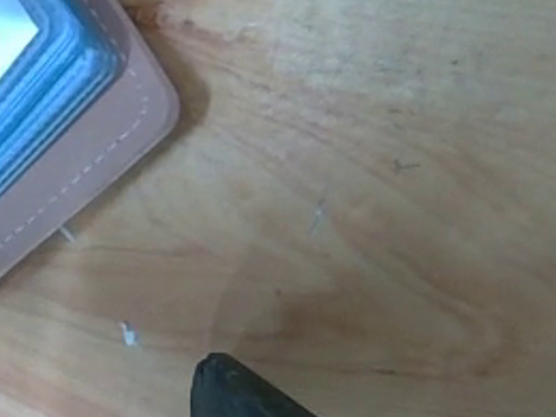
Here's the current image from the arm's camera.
Compute the depth of the spot at (x=274, y=146) in camera coordinates.
A. 144 millimeters B. 84 millimeters
-> A
Need depth of the spot at (x=309, y=144) from the camera.
A. 91 millimeters B. 142 millimeters C. 58 millimeters D. 38 millimeters
-> B
Identify whichever of the spot at (x=101, y=242) and the spot at (x=433, y=105) lies farther from the camera.
A. the spot at (x=101, y=242) B. the spot at (x=433, y=105)
-> A
